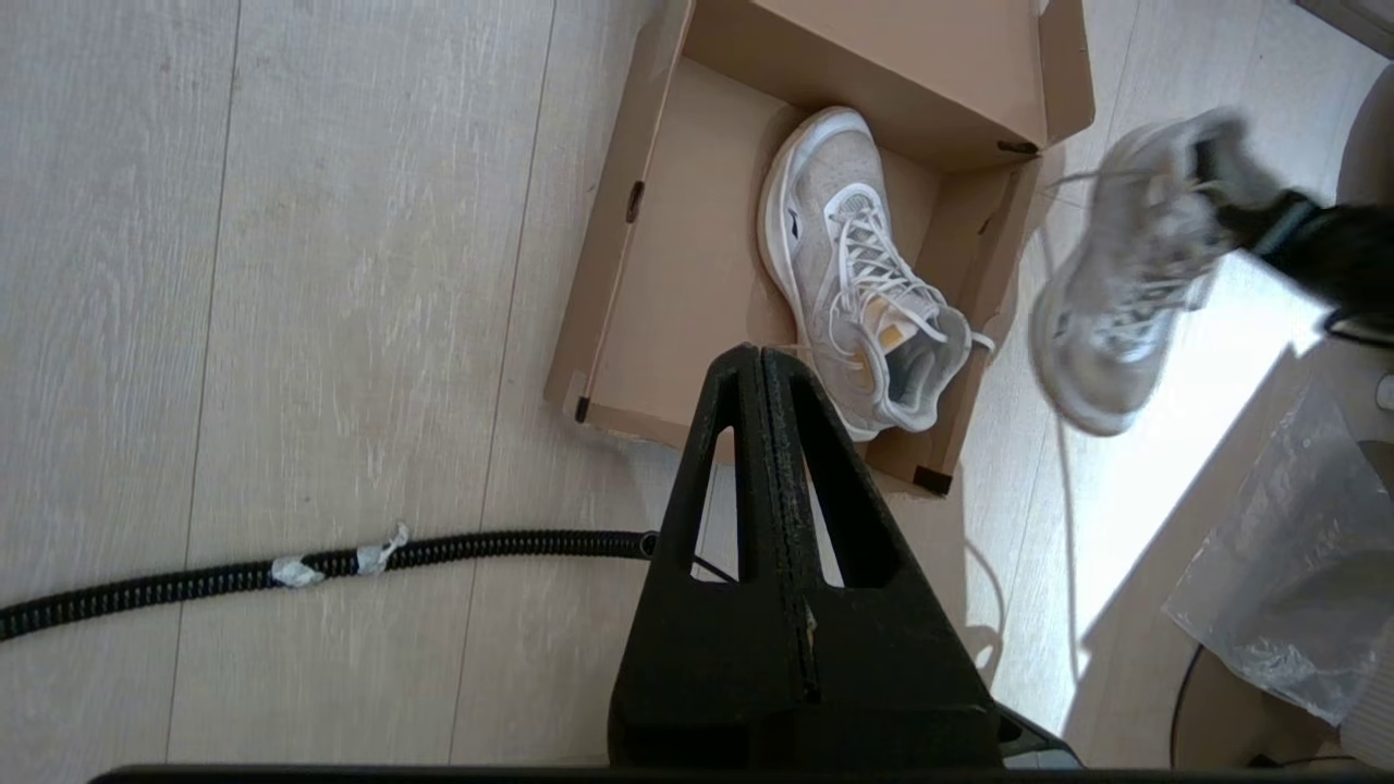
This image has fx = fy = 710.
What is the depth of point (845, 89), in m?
0.577
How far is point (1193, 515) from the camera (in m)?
0.936
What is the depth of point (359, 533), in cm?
55.4
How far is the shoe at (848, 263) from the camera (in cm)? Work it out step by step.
Actual span ≈ 26.3 cm
Edge pixels: (782, 146), (936, 418)
Apparent span = √((936 − 782)² + (418 − 146)²) = 313 px
Distance from the camera = focal length × actual span / apparent span = 710 × 26.3 / 313 = 59.7 cm
